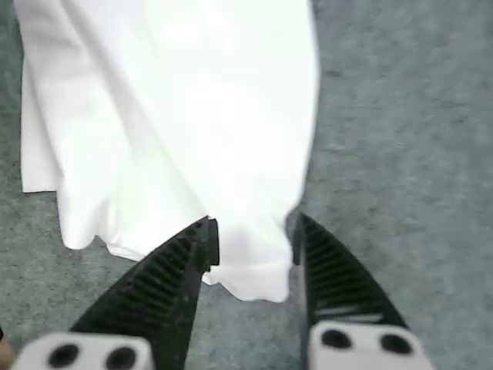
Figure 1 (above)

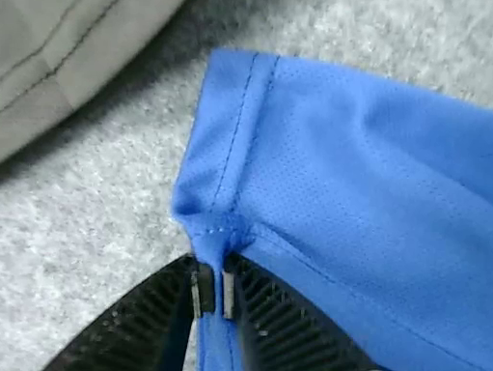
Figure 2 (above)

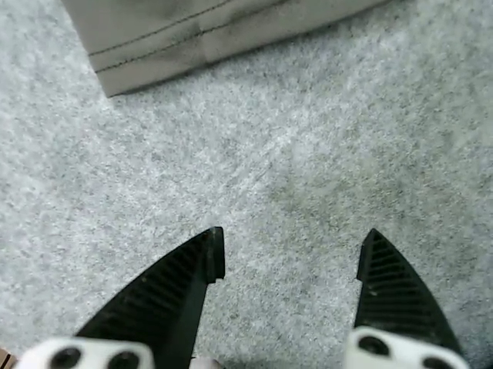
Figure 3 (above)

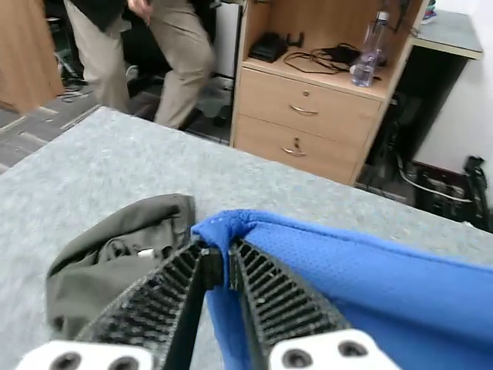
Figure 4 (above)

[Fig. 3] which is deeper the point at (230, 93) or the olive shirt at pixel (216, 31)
point at (230, 93)
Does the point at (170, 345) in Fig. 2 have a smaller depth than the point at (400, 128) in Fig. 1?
Yes.
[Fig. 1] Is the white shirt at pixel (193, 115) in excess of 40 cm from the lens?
No.
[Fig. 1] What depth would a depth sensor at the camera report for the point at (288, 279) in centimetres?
24.3
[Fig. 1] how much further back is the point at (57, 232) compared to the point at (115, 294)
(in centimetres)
11.4
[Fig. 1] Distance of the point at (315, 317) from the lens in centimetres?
8.3
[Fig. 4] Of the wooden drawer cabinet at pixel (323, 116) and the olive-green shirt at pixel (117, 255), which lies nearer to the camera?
olive-green shirt
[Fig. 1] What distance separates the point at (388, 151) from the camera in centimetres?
22.8
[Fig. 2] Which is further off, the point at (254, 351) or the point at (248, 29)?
point at (248, 29)
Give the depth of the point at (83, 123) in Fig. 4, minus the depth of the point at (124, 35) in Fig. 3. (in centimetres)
57.9
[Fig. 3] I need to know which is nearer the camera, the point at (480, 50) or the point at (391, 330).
point at (391, 330)
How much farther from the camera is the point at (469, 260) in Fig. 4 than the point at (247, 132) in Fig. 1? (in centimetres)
27.3
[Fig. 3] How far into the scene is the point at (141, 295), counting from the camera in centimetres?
9.3
